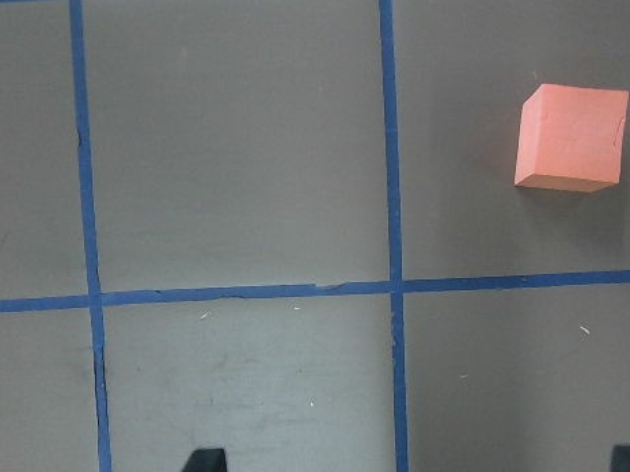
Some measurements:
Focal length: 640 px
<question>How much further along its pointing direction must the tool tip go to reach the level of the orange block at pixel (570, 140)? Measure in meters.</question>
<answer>approximately 0.302 m</answer>
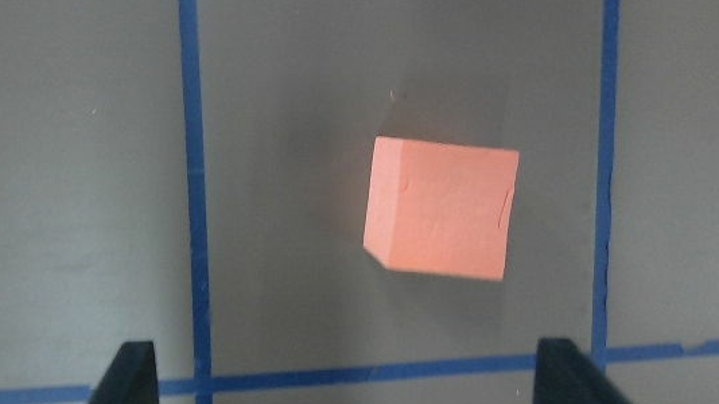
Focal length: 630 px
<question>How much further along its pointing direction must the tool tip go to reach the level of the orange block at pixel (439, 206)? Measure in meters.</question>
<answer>approximately 0.150 m</answer>
